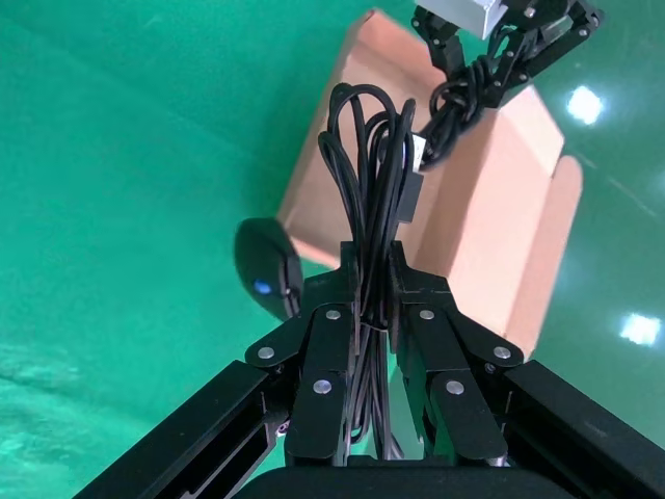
In camera coordinates, pixel <350, 291> has a depth of 13cm.
Relative to the camera, pixel <27, 345> sits at a depth of 35cm.
Pixel <183, 150> appears at a camera distance of 39cm.
